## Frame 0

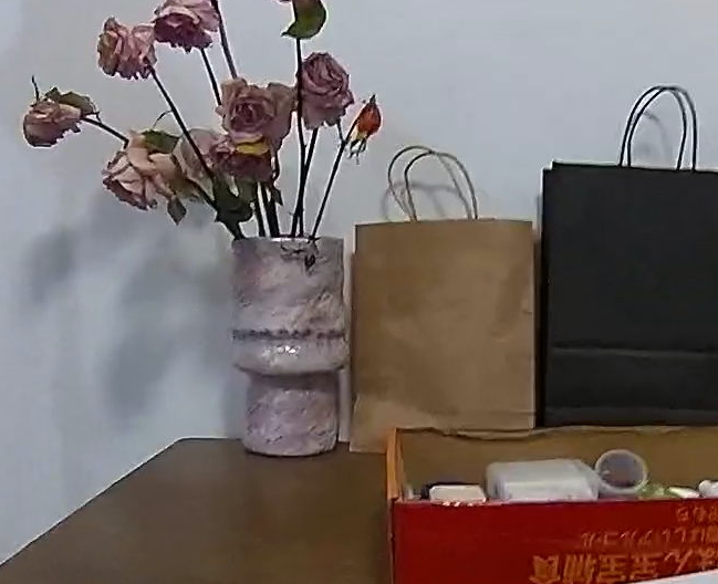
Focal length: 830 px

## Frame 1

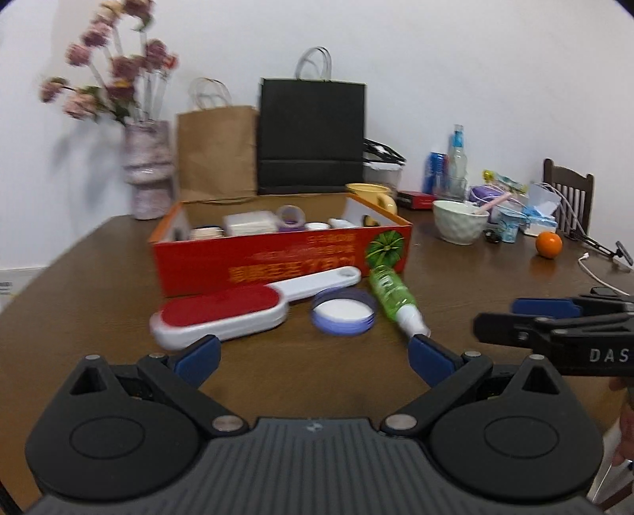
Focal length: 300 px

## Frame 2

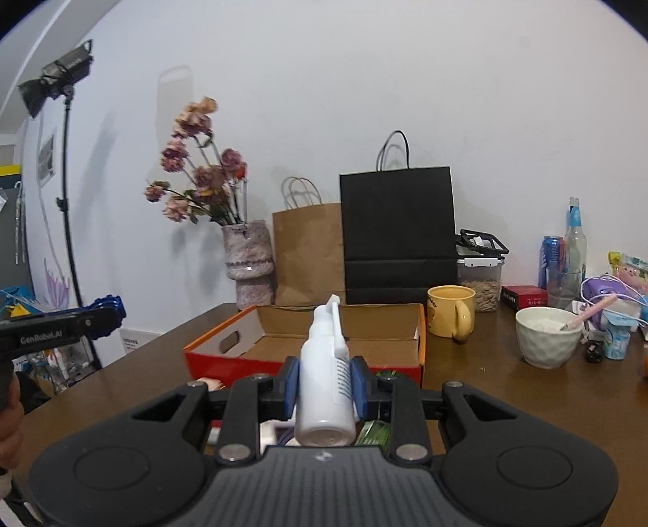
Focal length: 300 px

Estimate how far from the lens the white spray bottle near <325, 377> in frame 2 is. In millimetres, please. roughly 121 millimeters
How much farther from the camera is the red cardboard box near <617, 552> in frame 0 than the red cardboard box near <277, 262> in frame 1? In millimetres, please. 138 millimeters
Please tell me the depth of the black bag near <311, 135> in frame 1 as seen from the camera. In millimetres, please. roughly 640 millimeters
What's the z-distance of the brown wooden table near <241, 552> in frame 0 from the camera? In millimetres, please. roughly 592 millimeters
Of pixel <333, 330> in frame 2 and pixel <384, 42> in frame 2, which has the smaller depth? pixel <333, 330> in frame 2
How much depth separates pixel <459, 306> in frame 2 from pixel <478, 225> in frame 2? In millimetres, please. roughly 182 millimeters
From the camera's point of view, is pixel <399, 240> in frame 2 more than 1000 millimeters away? no
